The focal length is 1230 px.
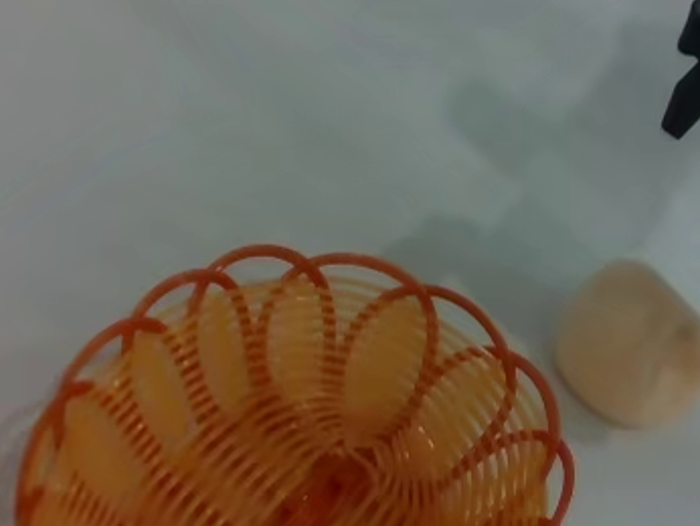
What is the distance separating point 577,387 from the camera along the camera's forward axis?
1.462 feet

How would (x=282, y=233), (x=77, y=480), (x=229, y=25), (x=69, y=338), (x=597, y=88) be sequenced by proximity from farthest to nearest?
1. (x=597, y=88)
2. (x=229, y=25)
3. (x=282, y=233)
4. (x=69, y=338)
5. (x=77, y=480)

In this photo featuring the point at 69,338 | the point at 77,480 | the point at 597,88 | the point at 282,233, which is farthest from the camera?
the point at 597,88

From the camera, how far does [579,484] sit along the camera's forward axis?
42.0 centimetres

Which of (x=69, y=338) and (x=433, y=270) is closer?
(x=69, y=338)

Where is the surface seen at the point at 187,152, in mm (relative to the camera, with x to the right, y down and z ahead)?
(-60, -40, 457)

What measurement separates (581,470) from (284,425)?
0.118 m

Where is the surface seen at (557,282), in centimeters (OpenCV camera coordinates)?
(8.3, 0.8, 49.3)

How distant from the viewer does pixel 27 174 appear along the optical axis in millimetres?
416

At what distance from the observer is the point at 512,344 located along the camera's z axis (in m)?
0.456

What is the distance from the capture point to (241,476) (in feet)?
1.150

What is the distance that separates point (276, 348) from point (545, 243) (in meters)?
0.172

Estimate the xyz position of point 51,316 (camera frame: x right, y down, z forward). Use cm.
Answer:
(-9.1, 1.7, 37.9)

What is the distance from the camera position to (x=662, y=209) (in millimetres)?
561

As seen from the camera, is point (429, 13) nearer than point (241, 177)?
No

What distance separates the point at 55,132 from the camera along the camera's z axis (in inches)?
17.16

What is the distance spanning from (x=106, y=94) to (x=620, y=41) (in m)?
0.308

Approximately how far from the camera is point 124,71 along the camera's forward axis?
1.553 ft

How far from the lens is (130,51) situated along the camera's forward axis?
484mm

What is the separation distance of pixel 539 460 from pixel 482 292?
11.0 centimetres

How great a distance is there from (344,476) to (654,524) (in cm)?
12.4

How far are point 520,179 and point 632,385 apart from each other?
0.125 metres

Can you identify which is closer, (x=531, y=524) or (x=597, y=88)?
(x=531, y=524)
